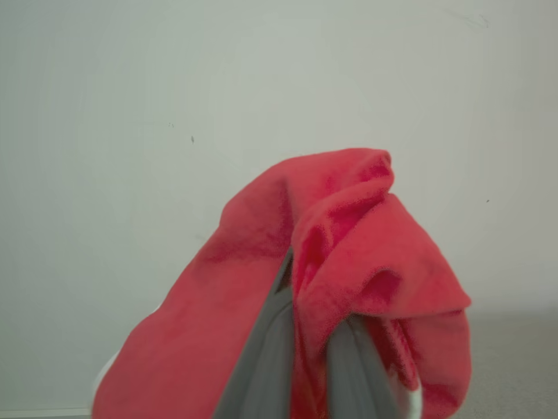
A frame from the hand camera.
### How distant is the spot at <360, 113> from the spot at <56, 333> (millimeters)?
622 millimeters

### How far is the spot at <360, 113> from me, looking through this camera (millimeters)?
428 millimeters

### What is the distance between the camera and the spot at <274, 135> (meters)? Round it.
0.43 meters

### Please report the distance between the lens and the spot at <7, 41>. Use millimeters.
392 millimeters

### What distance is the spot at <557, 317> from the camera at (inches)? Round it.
22 inches

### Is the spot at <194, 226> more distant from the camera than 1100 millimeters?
Nope

